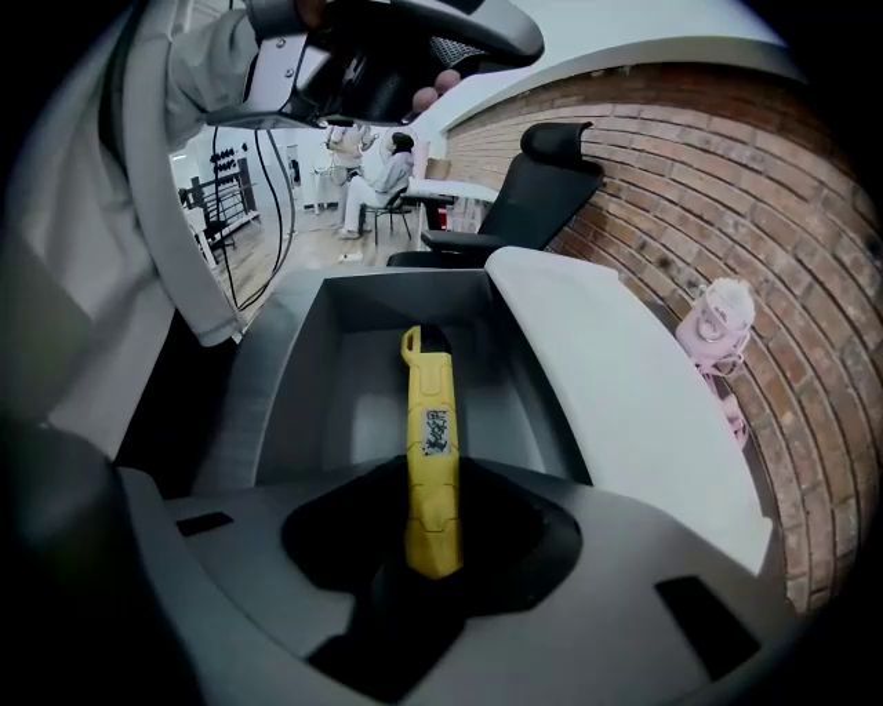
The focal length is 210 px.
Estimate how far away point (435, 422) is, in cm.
10.9
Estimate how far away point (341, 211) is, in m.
2.121
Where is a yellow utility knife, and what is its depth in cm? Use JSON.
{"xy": [431, 470], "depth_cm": 10.0}
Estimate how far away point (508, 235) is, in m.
0.718
